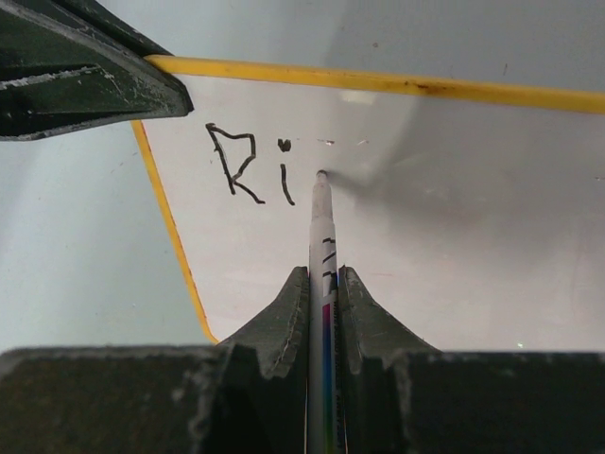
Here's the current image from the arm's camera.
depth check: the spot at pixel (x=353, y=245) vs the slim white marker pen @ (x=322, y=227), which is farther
The spot at pixel (x=353, y=245).

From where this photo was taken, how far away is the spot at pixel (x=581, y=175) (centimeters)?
14.3 cm.

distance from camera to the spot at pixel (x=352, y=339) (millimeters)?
83 mm.

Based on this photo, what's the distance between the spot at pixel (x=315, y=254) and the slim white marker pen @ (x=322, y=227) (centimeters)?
1.4 cm.

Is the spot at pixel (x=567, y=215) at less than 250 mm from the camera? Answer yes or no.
Yes.

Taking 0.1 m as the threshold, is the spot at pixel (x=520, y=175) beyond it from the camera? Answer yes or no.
Yes.

